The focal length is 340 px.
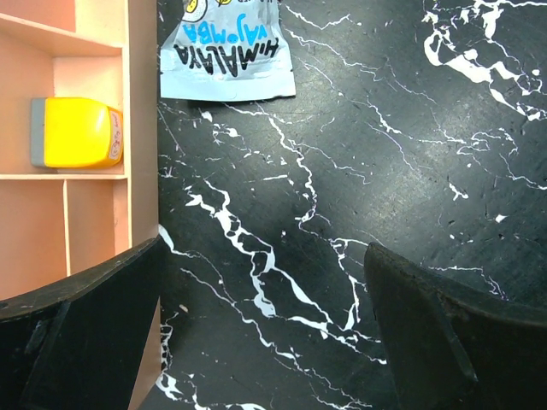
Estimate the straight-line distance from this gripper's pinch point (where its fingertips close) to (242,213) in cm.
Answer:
10.1

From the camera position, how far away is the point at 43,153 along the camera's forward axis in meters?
0.203

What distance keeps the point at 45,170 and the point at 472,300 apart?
238 mm

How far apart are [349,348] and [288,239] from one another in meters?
0.095

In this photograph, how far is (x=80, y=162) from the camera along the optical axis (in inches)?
7.88

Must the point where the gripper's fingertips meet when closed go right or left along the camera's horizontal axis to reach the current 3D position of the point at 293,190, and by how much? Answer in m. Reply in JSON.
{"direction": "right", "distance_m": 0.021}

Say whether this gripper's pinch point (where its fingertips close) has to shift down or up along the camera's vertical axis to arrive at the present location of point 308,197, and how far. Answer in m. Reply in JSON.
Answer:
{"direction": "up", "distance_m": 0.026}

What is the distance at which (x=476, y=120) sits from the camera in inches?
8.85

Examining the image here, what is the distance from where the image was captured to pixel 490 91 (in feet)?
0.729

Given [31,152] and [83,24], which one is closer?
[31,152]

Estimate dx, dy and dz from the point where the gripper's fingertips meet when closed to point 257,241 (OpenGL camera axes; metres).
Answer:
(-0.005, -0.006, -0.100)

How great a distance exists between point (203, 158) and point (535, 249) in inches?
9.56

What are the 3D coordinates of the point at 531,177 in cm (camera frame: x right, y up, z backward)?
(18.0, 2.0, -22.6)

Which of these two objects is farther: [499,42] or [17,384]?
[499,42]

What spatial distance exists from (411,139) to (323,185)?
0.068 metres

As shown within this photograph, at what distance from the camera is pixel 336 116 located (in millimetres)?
234

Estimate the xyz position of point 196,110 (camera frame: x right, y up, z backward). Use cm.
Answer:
(-5.1, 7.0, -24.3)

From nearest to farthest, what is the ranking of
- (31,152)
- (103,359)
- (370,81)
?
(103,359), (31,152), (370,81)

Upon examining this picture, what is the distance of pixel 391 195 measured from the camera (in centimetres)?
23.6

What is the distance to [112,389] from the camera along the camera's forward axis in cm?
10.1

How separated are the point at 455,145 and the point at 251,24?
158 millimetres

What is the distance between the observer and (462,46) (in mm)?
221

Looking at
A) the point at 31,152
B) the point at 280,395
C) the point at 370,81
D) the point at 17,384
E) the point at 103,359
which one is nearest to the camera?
the point at 17,384

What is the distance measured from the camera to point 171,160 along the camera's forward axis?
248mm

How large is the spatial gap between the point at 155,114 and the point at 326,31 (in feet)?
0.437

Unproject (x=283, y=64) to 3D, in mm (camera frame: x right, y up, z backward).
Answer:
(11, 98, -229)
